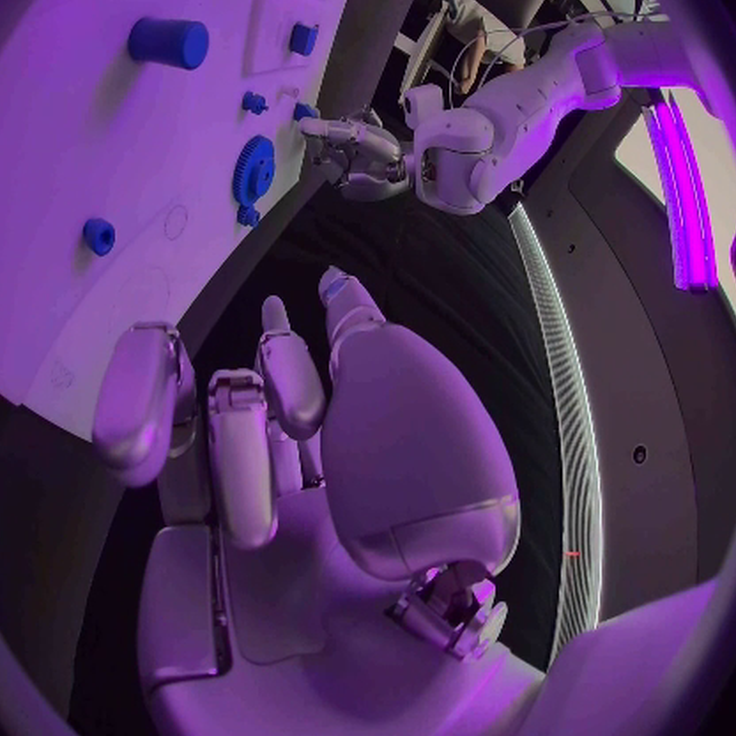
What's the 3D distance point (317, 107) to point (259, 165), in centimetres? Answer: ~16.6 centimetres
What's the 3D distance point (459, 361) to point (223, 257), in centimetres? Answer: ~90.2 centimetres
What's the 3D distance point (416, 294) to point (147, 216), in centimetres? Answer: ~98.1 centimetres
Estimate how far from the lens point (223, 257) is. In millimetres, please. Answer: ~221 millimetres
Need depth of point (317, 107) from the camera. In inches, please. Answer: ~9.9 inches
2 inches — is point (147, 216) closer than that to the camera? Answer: No
